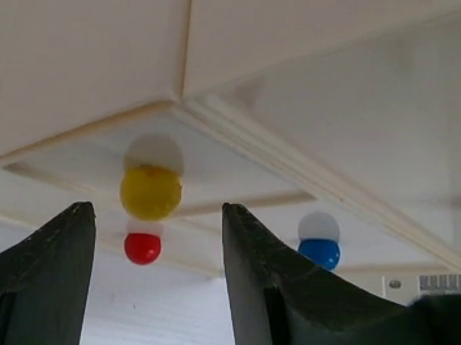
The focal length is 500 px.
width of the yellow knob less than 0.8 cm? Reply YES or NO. NO.
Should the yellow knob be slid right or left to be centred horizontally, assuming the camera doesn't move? Right.
